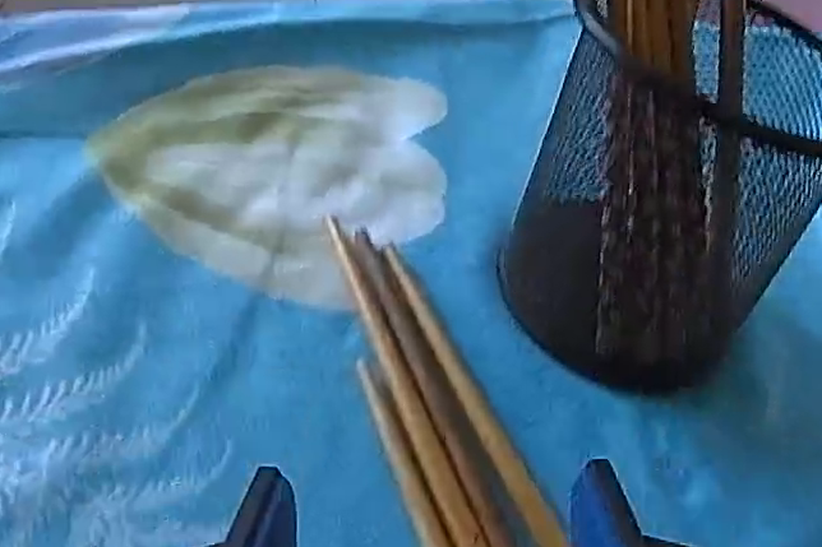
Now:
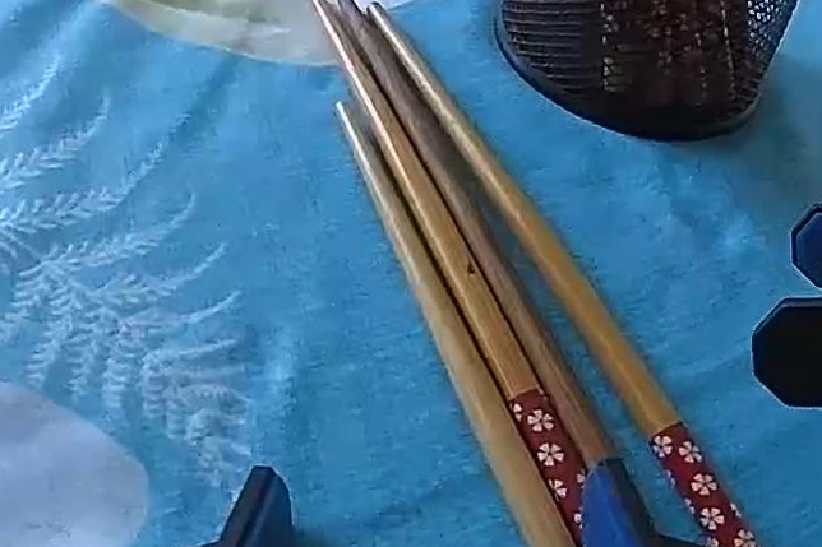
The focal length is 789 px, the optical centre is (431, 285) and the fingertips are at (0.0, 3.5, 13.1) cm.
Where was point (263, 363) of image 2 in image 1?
out of view
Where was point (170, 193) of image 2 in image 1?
[208, 442]
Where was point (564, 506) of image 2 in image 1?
out of view
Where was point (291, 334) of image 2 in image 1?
out of view
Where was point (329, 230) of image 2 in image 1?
[354, 491]
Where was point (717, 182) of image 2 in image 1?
[687, 439]
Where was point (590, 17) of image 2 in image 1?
[589, 288]
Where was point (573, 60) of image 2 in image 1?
[569, 318]
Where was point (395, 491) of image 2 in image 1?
out of view
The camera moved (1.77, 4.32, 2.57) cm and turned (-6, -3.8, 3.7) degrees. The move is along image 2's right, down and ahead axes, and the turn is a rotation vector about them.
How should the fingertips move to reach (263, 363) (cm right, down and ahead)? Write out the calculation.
In image 1: out of view, so can't triangulate
Depth by eye ≈ 14.7 cm
Right of the camera = (x − centre x) × depth / focal length = (263 − 431) × 14.7 / 789 = -3.1 cm
Down from the camera = (y − centre y) × depth / focal length = (363 − 285) × 14.7 / 789 = 1.5 cm
Offset = (right, down, depth) − fingertips = (-3.1, 1.5, 14.7) − (0.0, 3.5, 13.1) = (-3.1, -2.0, 1.6) cm
Between the fingers? no
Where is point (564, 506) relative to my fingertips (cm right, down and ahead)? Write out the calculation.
In image 1: out of view, so can't triangulate
Depth by eye ≈ 13.2 cm
Right of the camera ≈ 2.3 cm
Down from the camera ≈ 3.9 cm
Offset = (right, down, depth) − fingertips = (2.3, 3.9, 13.2) − (0.0, 3.5, 13.1) = (2.3, 0.4, 0.1) cm
Between the fingers? maybe
